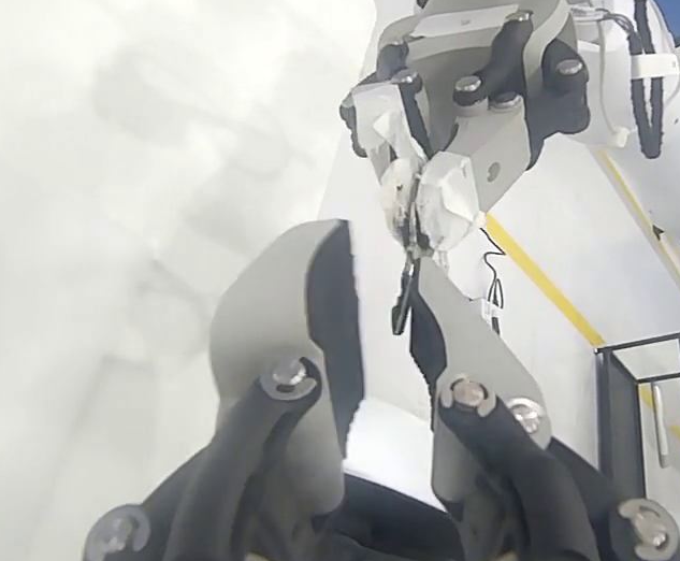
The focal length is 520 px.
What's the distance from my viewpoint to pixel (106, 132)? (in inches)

11.7 inches

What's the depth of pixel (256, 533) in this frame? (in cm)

7.4 centimetres

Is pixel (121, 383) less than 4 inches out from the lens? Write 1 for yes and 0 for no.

0

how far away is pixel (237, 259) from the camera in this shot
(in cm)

34.1 centimetres

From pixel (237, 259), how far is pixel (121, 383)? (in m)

0.106 metres

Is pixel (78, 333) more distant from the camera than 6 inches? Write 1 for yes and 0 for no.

1

